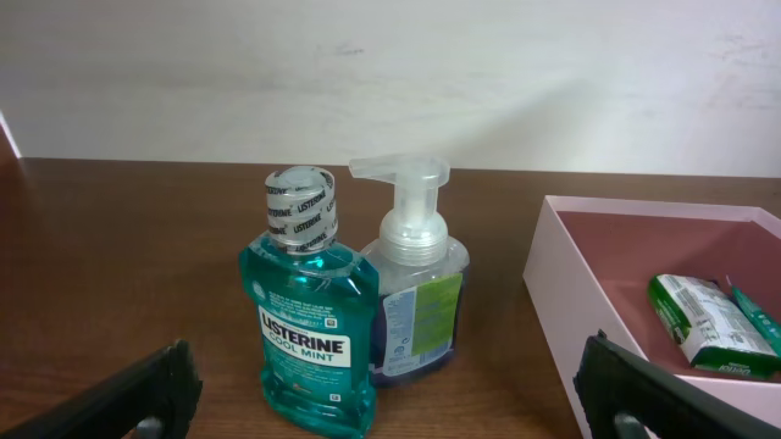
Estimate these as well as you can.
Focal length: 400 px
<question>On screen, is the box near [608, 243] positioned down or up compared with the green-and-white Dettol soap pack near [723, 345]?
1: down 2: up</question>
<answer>2: up</answer>
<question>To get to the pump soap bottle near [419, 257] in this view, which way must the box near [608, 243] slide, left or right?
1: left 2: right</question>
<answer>1: left</answer>
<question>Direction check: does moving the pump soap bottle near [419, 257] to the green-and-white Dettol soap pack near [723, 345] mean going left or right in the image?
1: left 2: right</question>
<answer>2: right</answer>
